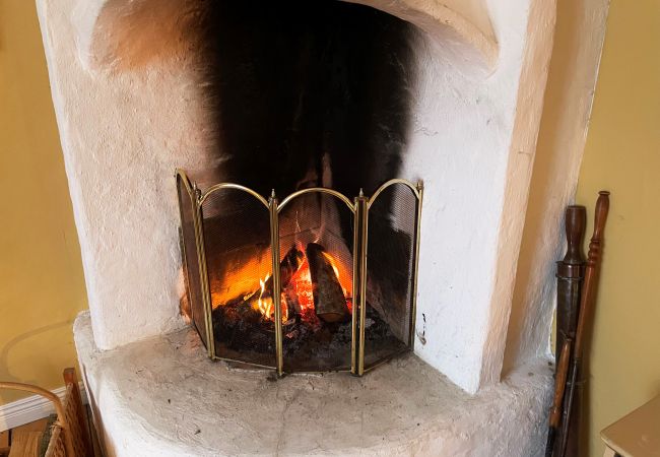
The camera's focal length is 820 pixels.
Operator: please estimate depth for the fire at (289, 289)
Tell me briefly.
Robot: Approximately 2.82 meters.
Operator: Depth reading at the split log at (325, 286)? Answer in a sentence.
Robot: I'd estimate 2.76 meters.
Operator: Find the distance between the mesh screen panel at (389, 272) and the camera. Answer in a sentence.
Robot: The depth is 2.69 meters.
